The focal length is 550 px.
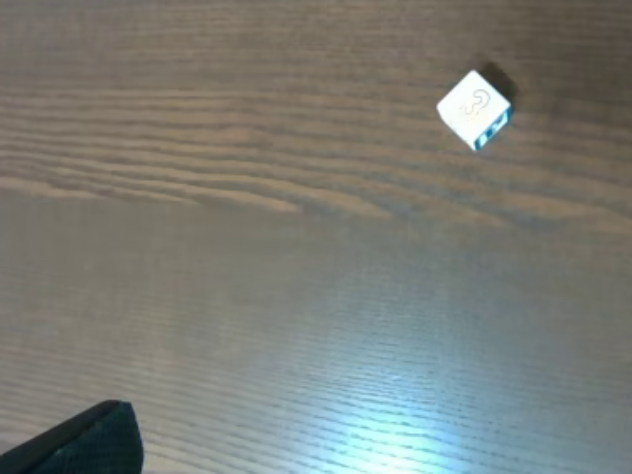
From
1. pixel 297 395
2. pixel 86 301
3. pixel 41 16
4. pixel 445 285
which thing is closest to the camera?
pixel 445 285

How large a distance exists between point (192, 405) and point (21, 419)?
14.7 cm

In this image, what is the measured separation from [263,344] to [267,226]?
0.078m

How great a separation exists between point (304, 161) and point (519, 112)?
141 mm

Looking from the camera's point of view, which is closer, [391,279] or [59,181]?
[391,279]

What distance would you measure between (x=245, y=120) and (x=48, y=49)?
18.2cm

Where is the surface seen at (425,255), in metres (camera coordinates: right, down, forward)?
(0.069, 0.012, 0.335)

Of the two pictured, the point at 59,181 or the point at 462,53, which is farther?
the point at 59,181

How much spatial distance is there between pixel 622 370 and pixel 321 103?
0.812ft

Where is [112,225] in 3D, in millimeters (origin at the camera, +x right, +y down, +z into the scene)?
(-146, -9, 418)

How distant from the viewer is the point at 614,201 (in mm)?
297

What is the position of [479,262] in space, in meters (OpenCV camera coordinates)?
(0.099, 0.015, 0.323)

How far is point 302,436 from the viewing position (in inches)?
14.06

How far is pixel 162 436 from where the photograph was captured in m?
0.393

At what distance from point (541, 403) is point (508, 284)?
72 mm

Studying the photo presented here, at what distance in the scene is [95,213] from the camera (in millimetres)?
424

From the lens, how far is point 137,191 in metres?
0.412

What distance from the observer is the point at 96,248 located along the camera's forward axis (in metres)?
0.421

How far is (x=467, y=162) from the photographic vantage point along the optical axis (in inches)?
12.94

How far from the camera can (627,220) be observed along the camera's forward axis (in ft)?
0.965

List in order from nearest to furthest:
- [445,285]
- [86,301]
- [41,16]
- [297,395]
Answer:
[445,285] → [297,395] → [86,301] → [41,16]

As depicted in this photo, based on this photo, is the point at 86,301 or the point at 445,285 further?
the point at 86,301

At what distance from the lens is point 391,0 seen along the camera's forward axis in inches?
13.87
